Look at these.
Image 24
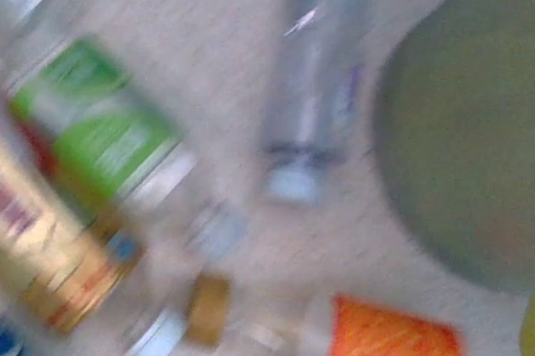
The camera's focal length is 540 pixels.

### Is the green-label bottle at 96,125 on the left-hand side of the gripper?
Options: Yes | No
Yes

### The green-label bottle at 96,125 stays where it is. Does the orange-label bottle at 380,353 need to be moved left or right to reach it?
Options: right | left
left

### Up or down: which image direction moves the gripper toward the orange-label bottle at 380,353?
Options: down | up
down

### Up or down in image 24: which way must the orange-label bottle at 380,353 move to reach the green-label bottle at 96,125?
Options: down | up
up

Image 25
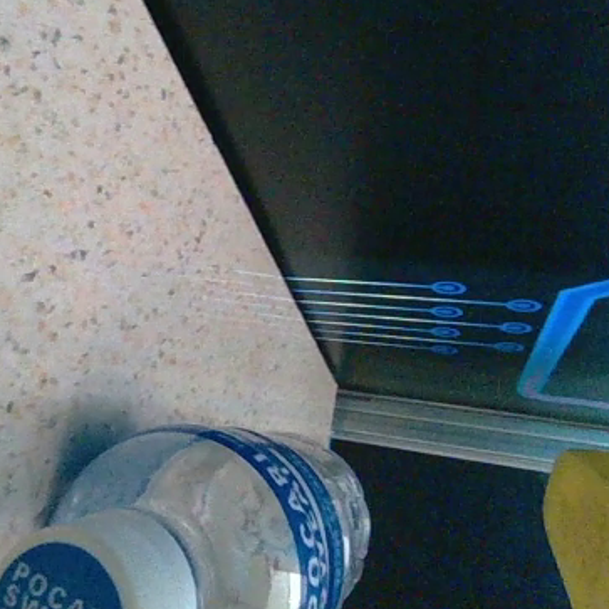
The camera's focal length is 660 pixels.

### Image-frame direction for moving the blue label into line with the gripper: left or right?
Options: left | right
right

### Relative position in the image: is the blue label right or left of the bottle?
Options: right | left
left

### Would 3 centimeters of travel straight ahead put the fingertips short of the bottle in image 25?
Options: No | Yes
No

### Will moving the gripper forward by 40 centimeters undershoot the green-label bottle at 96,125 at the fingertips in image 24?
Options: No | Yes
No

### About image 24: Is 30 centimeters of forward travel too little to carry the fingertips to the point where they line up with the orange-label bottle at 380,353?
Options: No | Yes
No

